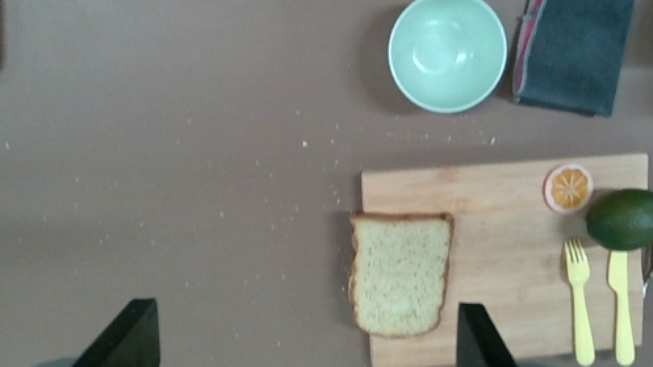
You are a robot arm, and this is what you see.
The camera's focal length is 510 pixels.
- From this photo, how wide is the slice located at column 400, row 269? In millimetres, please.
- approx. 106 mm
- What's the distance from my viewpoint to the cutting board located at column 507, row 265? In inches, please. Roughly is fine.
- approx. 23 in
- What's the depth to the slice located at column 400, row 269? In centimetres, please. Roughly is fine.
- approx. 56 cm
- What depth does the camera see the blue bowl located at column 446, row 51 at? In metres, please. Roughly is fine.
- approx. 0.54 m
